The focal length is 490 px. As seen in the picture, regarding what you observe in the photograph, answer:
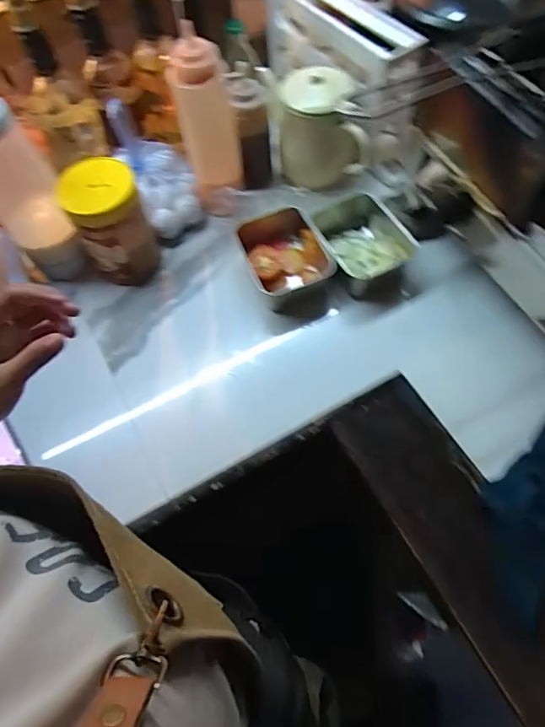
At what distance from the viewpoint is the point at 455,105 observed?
65.3cm

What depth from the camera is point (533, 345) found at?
1.998 ft

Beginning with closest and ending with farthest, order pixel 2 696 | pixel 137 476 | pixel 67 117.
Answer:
pixel 2 696, pixel 137 476, pixel 67 117

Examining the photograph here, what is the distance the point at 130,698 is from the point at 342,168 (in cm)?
71.4

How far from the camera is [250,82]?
2.180 feet

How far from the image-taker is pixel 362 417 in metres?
0.596

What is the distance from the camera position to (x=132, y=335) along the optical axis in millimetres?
673

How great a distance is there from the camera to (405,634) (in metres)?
0.811

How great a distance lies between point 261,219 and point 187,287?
0.142m

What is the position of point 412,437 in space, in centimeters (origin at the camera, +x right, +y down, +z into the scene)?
(16.5, 8.7, 57.6)

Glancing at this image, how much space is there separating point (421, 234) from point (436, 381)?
23.3cm

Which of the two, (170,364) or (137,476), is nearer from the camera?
(137,476)

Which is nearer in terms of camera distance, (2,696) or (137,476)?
(2,696)

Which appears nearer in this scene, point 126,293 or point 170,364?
point 170,364

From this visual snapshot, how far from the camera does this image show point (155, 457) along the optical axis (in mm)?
584

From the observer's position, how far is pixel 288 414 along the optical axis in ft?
1.980

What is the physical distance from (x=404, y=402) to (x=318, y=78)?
44.5 centimetres

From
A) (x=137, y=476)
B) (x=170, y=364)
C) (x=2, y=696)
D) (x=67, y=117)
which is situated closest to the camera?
(x=2, y=696)

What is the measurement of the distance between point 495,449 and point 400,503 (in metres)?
0.129

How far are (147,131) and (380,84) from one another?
0.365m

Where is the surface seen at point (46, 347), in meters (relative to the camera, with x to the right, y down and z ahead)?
(-0.163, -0.012, 0.354)

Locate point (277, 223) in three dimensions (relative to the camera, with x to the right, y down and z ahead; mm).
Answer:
(7, -201, 701)

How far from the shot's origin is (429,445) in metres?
0.567
